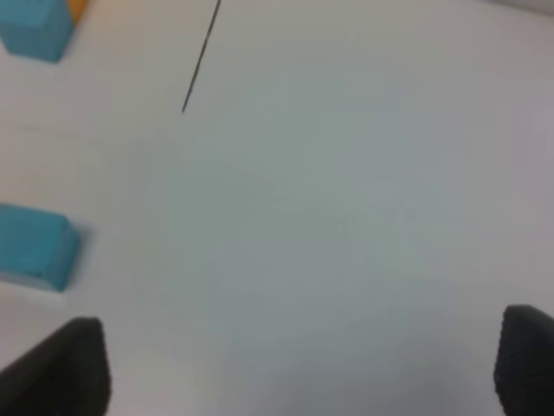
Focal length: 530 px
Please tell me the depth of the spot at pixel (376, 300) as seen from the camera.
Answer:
37.5 cm from the camera.
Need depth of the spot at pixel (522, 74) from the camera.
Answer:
Approximately 48.3 cm.
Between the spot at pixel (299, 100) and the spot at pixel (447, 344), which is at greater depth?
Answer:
The spot at pixel (299, 100) is the more distant one.
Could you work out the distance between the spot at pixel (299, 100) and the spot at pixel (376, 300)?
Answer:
17.6 cm
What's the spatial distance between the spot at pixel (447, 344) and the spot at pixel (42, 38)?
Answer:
About 37.5 cm.
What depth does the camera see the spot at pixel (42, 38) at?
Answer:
I'd estimate 40.9 cm.
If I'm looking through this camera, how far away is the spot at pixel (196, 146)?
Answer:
About 41.1 cm from the camera.
